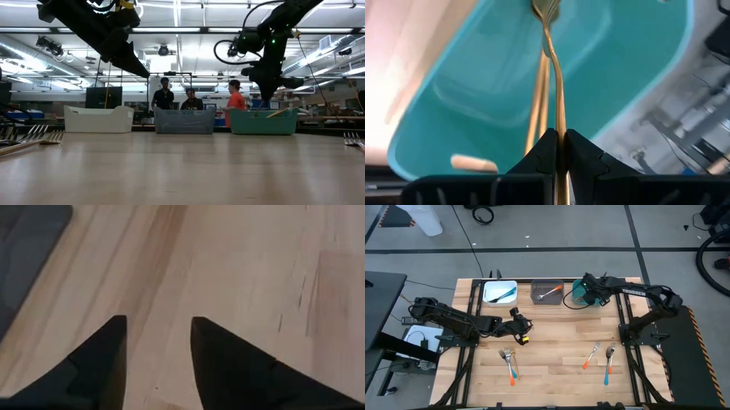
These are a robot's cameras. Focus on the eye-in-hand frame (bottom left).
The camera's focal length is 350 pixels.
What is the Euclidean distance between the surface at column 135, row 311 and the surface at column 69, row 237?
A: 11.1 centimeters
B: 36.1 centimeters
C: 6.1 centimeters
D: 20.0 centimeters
A
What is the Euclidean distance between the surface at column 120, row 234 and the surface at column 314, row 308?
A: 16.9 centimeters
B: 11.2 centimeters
A
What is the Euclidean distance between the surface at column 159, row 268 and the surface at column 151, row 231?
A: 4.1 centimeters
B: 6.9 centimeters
A
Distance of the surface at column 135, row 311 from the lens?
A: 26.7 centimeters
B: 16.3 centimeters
A
